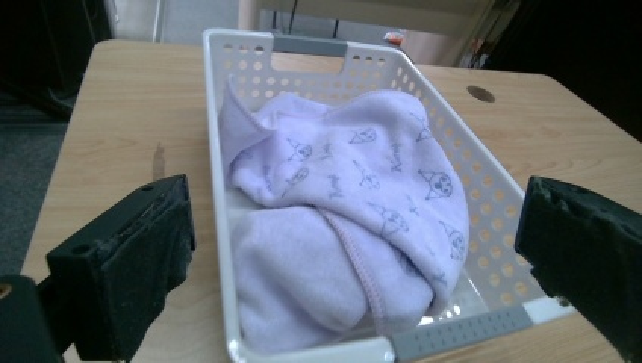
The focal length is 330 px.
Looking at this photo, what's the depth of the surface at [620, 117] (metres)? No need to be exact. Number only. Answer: 1.12
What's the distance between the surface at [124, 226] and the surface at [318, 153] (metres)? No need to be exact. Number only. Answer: 0.21
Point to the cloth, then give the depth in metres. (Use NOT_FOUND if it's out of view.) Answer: [355, 188], 0.23 metres
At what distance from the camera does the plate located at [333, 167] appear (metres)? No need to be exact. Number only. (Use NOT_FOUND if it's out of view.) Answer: NOT_FOUND
